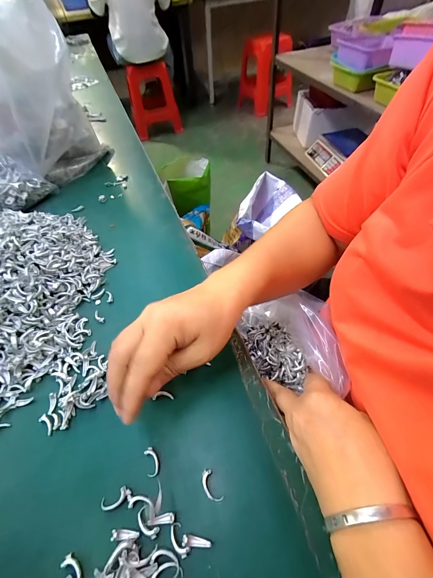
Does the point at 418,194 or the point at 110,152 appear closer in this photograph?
the point at 418,194

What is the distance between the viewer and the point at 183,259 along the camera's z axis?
36.8cm

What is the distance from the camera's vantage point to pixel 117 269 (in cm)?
36.4

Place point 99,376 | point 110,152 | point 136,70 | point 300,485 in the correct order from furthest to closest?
point 136,70 → point 110,152 → point 99,376 → point 300,485

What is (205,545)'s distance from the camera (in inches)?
7.32

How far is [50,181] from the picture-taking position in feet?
1.596

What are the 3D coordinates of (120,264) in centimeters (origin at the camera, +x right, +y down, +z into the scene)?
(-13.4, -3.4, 36.8)

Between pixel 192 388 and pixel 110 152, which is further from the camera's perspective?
pixel 110 152

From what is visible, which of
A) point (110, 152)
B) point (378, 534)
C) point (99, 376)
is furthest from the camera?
point (110, 152)

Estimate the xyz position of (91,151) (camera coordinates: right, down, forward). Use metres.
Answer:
(-0.247, -0.272, 0.519)

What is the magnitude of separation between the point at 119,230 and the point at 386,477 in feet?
1.382

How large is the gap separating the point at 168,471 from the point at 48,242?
1.010ft

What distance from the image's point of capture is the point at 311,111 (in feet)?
4.222

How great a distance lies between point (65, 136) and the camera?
469 mm

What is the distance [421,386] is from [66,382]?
30.0 centimetres

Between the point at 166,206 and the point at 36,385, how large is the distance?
312mm

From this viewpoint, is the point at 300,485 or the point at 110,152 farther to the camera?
the point at 110,152

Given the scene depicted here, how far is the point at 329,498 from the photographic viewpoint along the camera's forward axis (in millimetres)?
172

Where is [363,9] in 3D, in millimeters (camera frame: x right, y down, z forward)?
(978, -1860, 1752)

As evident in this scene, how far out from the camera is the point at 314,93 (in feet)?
4.163

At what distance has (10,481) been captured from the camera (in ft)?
0.729

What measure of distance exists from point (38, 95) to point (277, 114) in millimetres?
2132

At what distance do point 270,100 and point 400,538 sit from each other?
1902mm
